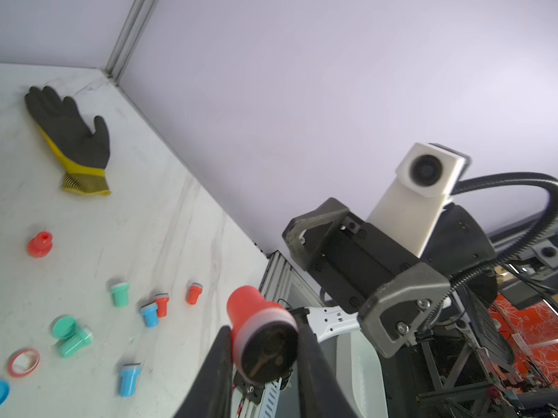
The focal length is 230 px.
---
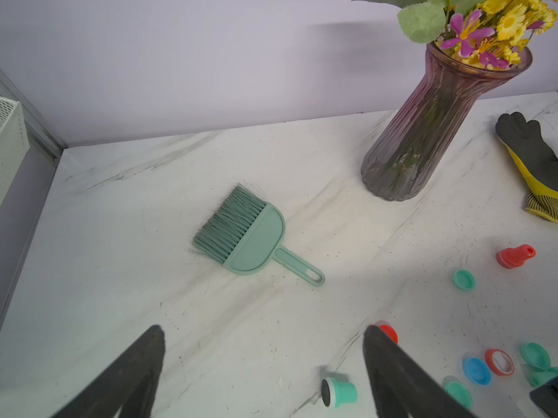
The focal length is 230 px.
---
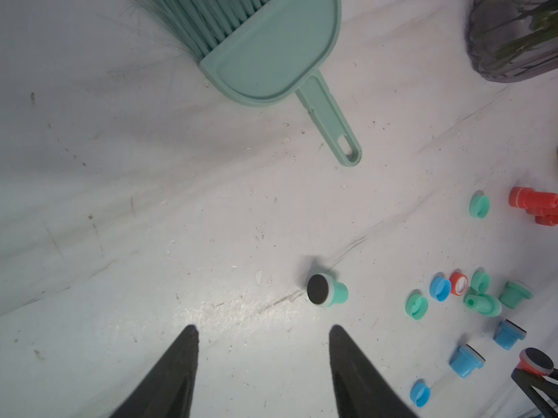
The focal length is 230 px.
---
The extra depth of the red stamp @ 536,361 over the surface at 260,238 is 4.1 inches.
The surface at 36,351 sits 5.5 inches from the camera.
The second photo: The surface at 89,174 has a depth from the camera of 16.1 inches.
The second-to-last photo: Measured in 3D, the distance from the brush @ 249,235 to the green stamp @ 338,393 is 8.2 inches.
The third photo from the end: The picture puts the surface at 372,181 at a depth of 25.6 inches.
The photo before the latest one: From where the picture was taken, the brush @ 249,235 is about 14.1 inches away.
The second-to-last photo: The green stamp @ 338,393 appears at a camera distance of 10.1 inches.
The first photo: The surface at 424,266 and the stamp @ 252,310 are 5.7 inches apart.
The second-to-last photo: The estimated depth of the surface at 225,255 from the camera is 13.4 inches.
